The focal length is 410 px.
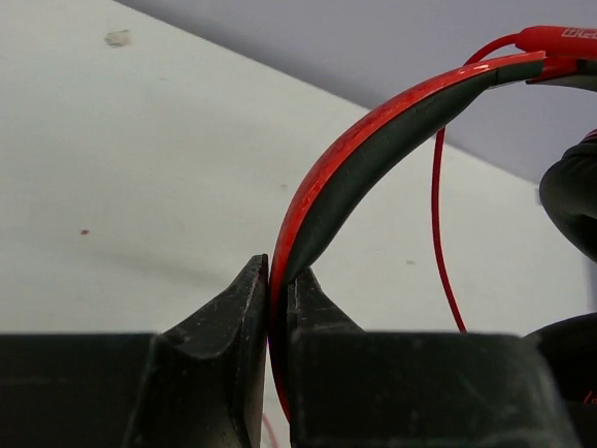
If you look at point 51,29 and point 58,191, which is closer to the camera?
point 58,191

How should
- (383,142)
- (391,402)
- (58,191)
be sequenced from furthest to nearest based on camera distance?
(58,191) > (383,142) > (391,402)

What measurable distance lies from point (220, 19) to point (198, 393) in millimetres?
523

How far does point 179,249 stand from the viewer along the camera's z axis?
1.460 feet

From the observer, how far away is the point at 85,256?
1.326ft

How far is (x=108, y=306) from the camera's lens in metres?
0.40

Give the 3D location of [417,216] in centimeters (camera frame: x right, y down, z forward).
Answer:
(17.5, -1.2, 59.8)

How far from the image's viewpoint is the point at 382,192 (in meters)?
0.58

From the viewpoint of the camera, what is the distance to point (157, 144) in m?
0.47

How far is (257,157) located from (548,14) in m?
0.36

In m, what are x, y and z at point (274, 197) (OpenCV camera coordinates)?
(-0.030, -0.033, 0.511)

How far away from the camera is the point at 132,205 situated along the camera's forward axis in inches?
17.21

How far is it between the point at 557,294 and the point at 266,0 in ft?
2.11

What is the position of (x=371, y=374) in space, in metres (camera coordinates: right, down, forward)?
(0.006, 0.012, 0.031)

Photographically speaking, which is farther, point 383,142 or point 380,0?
point 380,0

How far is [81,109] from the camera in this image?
0.44m

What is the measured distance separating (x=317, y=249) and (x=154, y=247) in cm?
35.3

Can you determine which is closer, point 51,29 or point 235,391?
point 235,391

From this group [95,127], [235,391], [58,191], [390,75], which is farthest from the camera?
[390,75]

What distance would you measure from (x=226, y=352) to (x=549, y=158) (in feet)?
2.39

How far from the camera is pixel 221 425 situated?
2.40 inches

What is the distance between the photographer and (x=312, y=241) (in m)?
0.12

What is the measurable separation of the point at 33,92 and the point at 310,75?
1.096 ft
